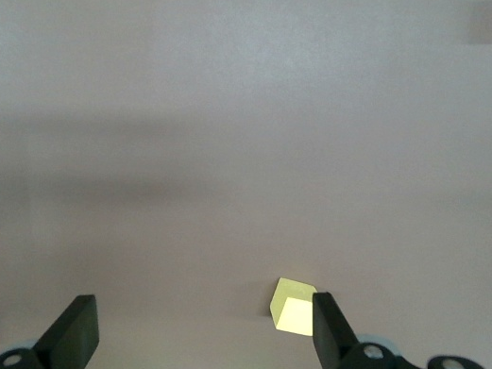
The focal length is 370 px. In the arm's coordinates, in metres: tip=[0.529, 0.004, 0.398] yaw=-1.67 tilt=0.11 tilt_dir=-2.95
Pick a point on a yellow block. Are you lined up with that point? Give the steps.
Yellow block: at (291, 301)
Going straight down, the gripper lands at: (210, 146)
Offset right in the image ≈ 0.118 m
Offset up in the image ≈ -0.235 m
Image right, in the arm's axes = (cos(yaw), sin(yaw)) = (cos(-1.67), sin(-1.67)) = (-0.099, -0.995)
Image up, in the arm's axes = (-sin(yaw), cos(yaw)) = (0.995, -0.099)
Move = offset right × image right + offset up × image up = 0.118 × (-0.099, -0.995) + (-0.235) × (0.995, -0.099) = (-0.246, -0.094) m
Target = tip + move = (0.529, 0.004) + (-0.246, -0.094) = (0.283, -0.090) m
Length of the move = √((-0.246)² + (-0.094)²) = 0.263 m
Lined up (within 0.02 m)? 0.263 ≥ 0.02, so no
